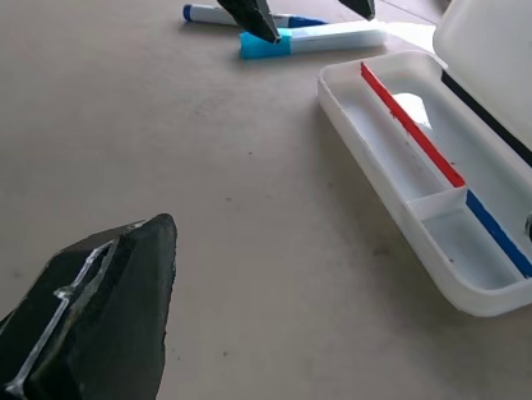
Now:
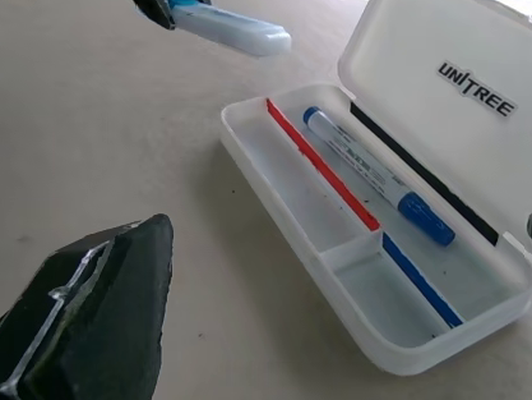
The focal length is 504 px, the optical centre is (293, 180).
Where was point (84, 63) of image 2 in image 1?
[47, 78]
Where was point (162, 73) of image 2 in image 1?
[133, 81]
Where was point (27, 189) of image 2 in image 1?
[10, 221]
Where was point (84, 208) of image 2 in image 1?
[76, 234]
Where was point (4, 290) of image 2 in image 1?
hidden
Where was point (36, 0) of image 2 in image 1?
out of view
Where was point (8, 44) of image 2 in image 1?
out of view
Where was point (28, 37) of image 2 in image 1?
out of view
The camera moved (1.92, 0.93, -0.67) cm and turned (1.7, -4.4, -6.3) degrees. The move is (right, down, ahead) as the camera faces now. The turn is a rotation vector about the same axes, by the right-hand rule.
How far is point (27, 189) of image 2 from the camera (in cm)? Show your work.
Same point in image 1: (10, 221)
Lens distortion: small
Corrected for the turn = (10, 221) rotated by (-1.7, 4.4, 6.3) degrees = (55, 206)
Disparity in x = 55 - 27 = 28 px
Pixels from centre = 55 - 293 = -238 px
Depth = (focal length × move right - pixels from centre × move ahead) / disparity = (504 × 1.92 - (-238) × (-0.67)) / 28 = (967.68 - 159.46) / 28 = 808.22 / 28 = 28.9 cm
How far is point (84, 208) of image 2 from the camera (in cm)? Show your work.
Same point in image 1: (76, 234)
Lens distortion: small
Corrected for the turn = (76, 234) rotated by (-1.7, 4.4, 6.3) degrees = (115, 226)
Disparity in x = 115 - 84 = 31 px
Pixels from centre = 115 - 293 = -178 px
Depth = (focal length × move right - pixels from centre × move ahead) / disparity = (504 × 1.92 - (-178) × (-0.67)) / 31 = (967.68 - 119.26) / 31 = 848.42 / 31 = 27.4 cm
